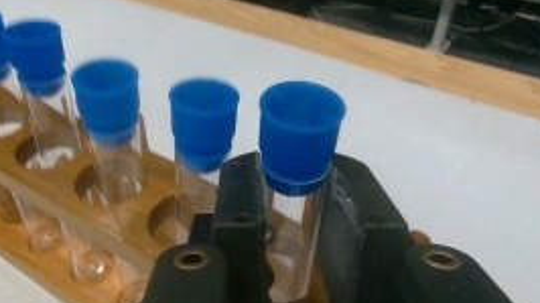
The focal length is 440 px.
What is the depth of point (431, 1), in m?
2.00
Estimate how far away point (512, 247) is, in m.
0.22
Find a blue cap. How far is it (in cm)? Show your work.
Position in the image: (303, 108)
Opposite edges: (302, 82), (302, 194)
Apparent span = 194 - 82 = 112 px
Real span ~ 1.9 cm
Depth = focal length * real span / apparent span = 440 * 1.9 / 112 = 7.5 cm
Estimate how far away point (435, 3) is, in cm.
198.8
